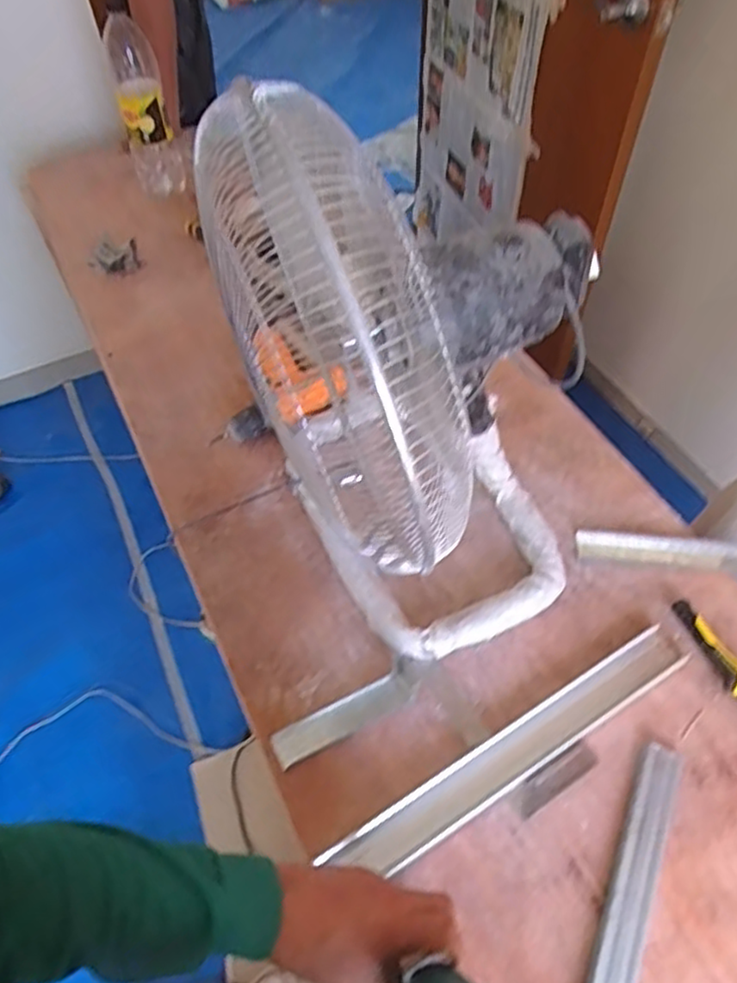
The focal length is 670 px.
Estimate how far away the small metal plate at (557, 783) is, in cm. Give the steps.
Edges: (515, 809), (592, 749)
Real size ≈ 10.3 cm
Apparent size = √((592 − 515)² + (809 − 749)²) = 98 px
Depth = focal length × real size ÷ apparent size = 670 × 10.3 ÷ 98 = 70.4 cm
